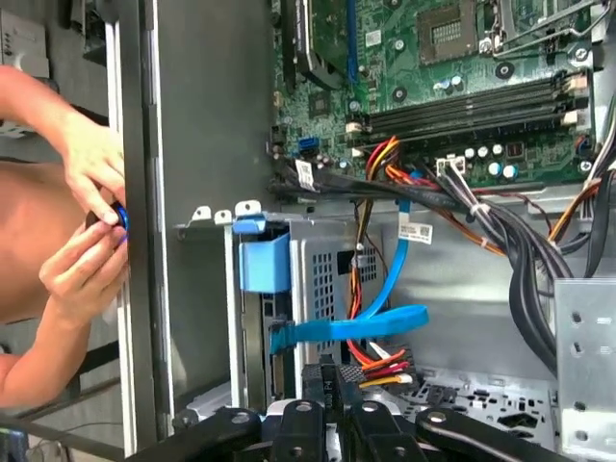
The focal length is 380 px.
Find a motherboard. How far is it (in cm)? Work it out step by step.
Position in the image: (479, 84)
Edge pixels: (273, 93), (591, 93)
Span in the image = 591 − 273 = 318 px
Physical span ≈ 24.4 cm
Distance = focal length × physical span ÷ span in the image = 380 × 24.4 ÷ 318 = 29.2 cm
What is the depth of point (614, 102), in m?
0.230
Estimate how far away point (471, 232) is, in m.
0.268
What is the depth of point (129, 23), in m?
0.226
